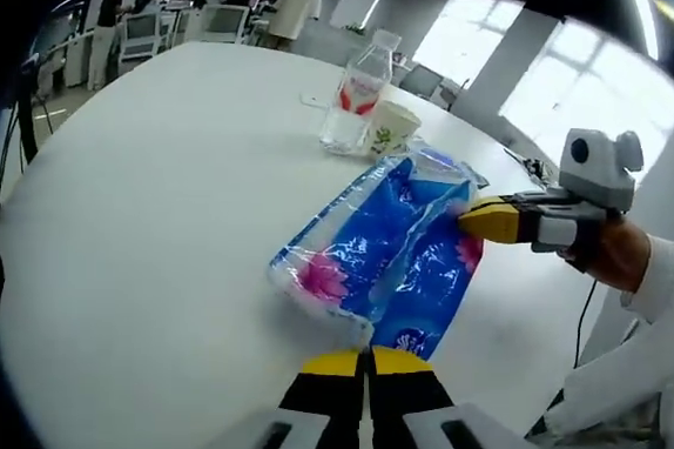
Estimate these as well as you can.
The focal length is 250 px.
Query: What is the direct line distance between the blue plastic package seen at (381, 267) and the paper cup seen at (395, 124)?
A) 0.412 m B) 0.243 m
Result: B
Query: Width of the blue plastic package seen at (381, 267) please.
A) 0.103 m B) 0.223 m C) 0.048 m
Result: A
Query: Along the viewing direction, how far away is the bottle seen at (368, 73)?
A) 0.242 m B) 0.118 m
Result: A
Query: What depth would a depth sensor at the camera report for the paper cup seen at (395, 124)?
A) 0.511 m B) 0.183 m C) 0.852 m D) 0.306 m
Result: D
